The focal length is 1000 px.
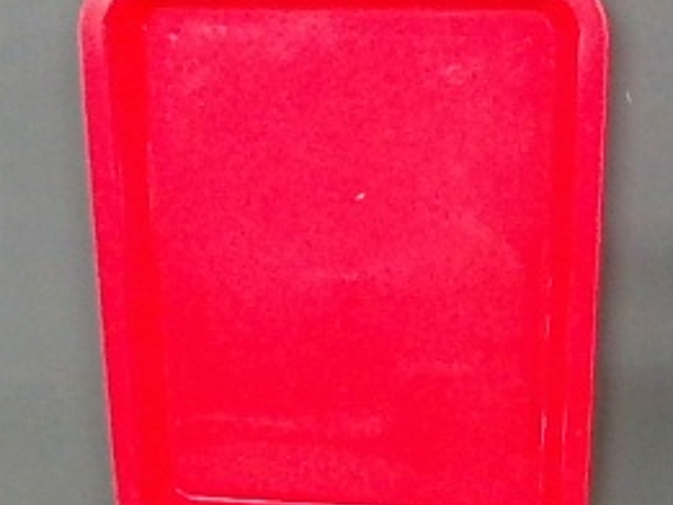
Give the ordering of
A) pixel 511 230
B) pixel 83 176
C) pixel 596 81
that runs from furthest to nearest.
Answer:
pixel 83 176 → pixel 511 230 → pixel 596 81

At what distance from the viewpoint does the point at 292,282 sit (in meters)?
0.56

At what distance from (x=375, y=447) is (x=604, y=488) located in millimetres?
133

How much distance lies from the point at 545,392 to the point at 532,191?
0.11 metres

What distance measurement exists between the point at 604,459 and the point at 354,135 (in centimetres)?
22.9

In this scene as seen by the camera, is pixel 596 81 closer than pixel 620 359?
Yes

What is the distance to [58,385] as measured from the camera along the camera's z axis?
0.60m

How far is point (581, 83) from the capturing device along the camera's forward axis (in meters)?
0.49

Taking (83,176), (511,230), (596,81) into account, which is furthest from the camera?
(83,176)

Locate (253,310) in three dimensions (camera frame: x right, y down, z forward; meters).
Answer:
(-0.045, 0.032, 0.569)

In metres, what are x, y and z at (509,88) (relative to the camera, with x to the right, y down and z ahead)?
(0.090, -0.085, 0.511)

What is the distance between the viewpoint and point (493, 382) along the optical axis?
55.2cm

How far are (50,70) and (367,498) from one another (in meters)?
0.30

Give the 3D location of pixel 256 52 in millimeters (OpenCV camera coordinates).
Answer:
(-41, -105, 532)

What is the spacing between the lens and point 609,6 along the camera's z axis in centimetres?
49.1

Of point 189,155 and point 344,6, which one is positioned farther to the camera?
point 189,155

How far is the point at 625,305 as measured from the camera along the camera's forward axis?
0.53m

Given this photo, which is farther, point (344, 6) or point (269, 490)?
point (269, 490)

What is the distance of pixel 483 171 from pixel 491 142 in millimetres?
16

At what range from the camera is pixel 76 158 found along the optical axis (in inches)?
22.30

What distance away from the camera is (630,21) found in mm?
491

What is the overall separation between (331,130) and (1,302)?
8.72 inches

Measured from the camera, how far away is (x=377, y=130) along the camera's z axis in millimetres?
529
